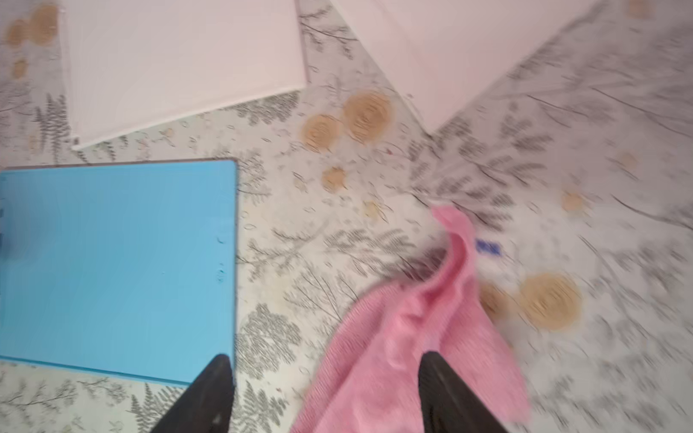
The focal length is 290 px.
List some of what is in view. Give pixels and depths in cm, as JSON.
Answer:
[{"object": "white sheet", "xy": [474, 24], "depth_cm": 22.2}, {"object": "pink cloth", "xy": [362, 394], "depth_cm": 21.6}]

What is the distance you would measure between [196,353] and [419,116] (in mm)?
271

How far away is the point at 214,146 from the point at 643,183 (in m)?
0.326

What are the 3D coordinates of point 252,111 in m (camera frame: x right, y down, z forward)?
(-0.085, -0.088, 0.249)

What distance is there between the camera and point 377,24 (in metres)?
0.232

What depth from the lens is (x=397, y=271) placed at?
229mm

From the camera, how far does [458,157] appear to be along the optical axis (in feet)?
0.733

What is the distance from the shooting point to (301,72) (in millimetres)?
242

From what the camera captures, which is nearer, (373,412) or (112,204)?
(373,412)

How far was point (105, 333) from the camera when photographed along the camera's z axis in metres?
0.268

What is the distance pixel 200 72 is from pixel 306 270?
0.198m

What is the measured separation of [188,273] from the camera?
0.840ft

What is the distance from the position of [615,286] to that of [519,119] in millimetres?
123

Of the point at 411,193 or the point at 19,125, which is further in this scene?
the point at 19,125

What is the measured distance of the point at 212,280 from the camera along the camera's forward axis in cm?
25.2

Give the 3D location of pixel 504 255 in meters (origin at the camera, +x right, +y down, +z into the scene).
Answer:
(0.113, 0.026, 0.217)

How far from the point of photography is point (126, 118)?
10.58 inches

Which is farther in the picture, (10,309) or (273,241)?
(10,309)
